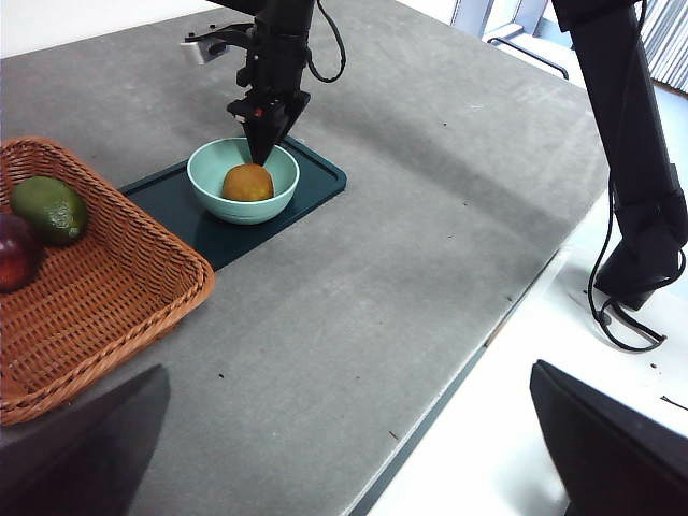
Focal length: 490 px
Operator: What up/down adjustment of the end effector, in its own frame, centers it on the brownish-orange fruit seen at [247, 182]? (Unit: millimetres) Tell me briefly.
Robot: Move 39 mm down.
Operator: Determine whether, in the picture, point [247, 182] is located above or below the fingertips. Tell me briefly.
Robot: Point [247, 182] appears above the fingertips in the picture.
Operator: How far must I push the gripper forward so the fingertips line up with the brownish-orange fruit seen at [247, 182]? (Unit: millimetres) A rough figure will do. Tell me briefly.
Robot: The brownish-orange fruit seen at [247, 182] is 429 mm ahead.
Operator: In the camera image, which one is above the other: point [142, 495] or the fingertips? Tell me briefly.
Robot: The fingertips appear above point [142, 495] in the camera image.
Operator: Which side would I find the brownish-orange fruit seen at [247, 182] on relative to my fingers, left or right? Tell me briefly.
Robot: It's left for the brownish-orange fruit seen at [247, 182].
